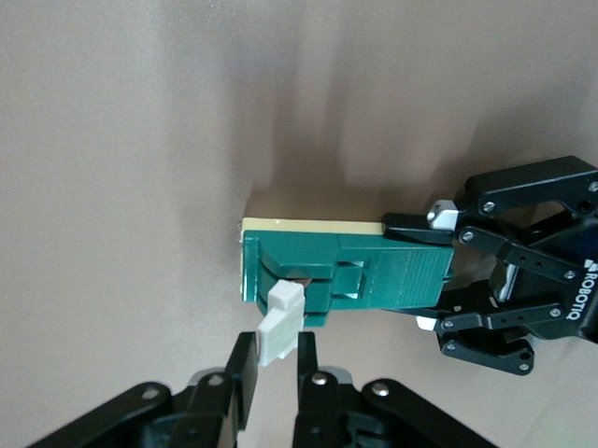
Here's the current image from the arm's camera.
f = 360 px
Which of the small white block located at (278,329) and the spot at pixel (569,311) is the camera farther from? Farther: the spot at pixel (569,311)
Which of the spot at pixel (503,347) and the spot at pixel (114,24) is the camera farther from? Farther: the spot at pixel (503,347)
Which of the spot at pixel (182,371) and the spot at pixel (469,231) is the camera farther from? Farther: the spot at pixel (182,371)
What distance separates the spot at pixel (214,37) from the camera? Close to 16.6cm.
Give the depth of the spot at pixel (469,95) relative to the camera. The depth is 19.0cm.
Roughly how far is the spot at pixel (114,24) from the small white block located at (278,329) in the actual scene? Straight line: 15.3cm.
